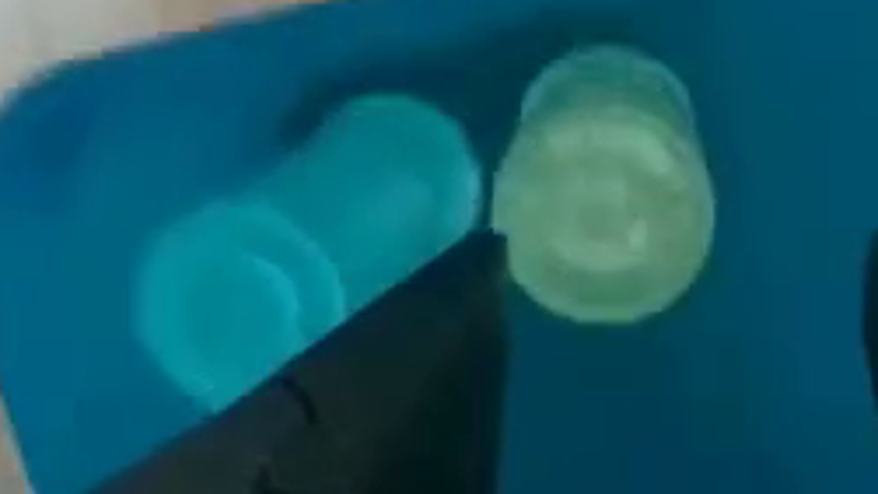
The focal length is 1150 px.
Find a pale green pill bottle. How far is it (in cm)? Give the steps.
Position in the image: (603, 201)
Endpoints: (494, 183), (708, 183)
Span in the image = 708 - 494 = 214 px
True span ≈ 2.1 cm
Distance from the camera = focal length * true span / span in the image = 1150 * 2.1 / 214 = 11.3 cm
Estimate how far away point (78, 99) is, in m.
0.11
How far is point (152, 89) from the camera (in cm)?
11.4
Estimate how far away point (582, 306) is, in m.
0.11
